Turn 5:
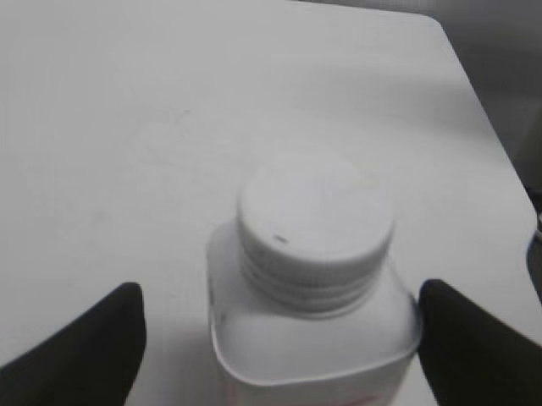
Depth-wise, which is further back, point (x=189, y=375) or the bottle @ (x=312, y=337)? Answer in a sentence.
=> When point (x=189, y=375) and the bottle @ (x=312, y=337) are compared by camera distance, the farther is point (x=189, y=375).
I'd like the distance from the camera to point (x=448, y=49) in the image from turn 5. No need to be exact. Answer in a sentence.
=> Along the camera's viewing axis, point (x=448, y=49) in the image from turn 5 is 0.46 metres out.
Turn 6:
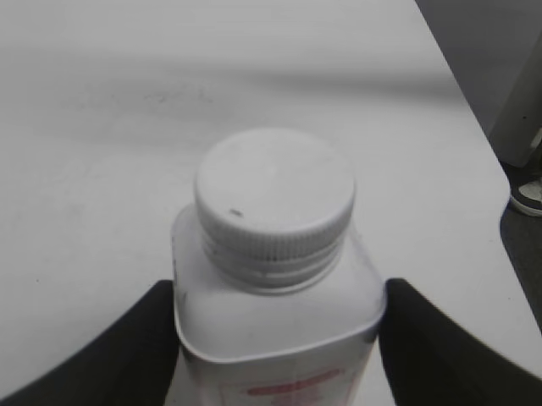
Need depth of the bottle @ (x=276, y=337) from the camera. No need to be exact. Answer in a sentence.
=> The bottle @ (x=276, y=337) sits 0.10 metres from the camera.
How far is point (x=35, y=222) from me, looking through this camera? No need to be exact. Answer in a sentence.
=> Point (x=35, y=222) appears at a camera distance of 0.25 metres.
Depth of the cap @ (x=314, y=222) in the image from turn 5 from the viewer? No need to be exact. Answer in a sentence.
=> Judging by eye, the cap @ (x=314, y=222) in the image from turn 5 is 0.10 metres from the camera.
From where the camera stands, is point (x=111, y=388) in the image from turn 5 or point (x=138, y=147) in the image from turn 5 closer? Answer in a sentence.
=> Of point (x=111, y=388) in the image from turn 5 and point (x=138, y=147) in the image from turn 5, the one in front from the camera's view is point (x=111, y=388) in the image from turn 5.
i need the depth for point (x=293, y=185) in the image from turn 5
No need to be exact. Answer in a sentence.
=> In camera coordinates, point (x=293, y=185) in the image from turn 5 has a depth of 0.11 metres.
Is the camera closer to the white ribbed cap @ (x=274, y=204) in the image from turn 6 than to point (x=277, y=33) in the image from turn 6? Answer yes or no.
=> Yes.
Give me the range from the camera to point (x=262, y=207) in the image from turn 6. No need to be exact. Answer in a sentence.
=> Looking through the camera, point (x=262, y=207) in the image from turn 6 is about 0.09 metres away.
